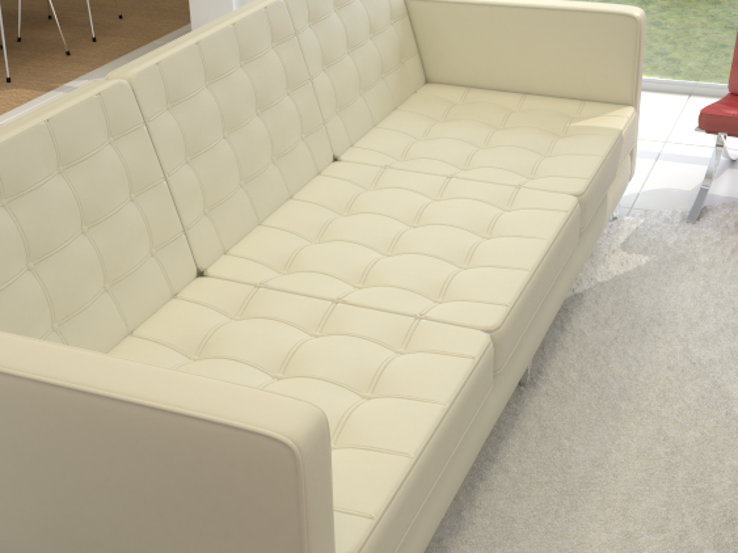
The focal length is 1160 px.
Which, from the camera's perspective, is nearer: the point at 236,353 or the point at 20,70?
the point at 236,353

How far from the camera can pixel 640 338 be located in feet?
10.8

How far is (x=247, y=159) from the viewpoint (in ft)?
9.71

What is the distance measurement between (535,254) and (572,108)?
1124 millimetres

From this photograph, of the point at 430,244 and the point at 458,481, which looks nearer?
the point at 458,481

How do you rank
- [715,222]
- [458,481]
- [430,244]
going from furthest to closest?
[715,222], [430,244], [458,481]

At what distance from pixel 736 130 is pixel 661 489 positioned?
5.03 ft

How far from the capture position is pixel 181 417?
1700 millimetres

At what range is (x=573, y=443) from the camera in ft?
9.38

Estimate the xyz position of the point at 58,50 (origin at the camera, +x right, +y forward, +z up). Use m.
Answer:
(-1.68, 6.19, 1.22)

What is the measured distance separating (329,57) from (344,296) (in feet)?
3.43

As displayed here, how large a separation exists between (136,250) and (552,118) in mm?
1636

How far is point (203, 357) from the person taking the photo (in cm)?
244

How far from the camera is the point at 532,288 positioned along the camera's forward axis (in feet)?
8.91

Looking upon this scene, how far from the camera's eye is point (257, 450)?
5.46 feet

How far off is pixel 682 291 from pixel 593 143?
53 cm

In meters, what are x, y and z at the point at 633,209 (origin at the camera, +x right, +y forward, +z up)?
(0.93, 4.11, 0.24)

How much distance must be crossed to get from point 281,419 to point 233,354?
0.76 metres

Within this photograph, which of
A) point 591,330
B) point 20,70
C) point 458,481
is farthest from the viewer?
point 20,70

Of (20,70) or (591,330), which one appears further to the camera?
(20,70)

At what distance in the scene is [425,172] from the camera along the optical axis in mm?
3286

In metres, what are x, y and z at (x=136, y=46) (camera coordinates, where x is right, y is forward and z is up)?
(-1.26, 6.21, 1.25)

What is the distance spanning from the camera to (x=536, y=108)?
3.77m
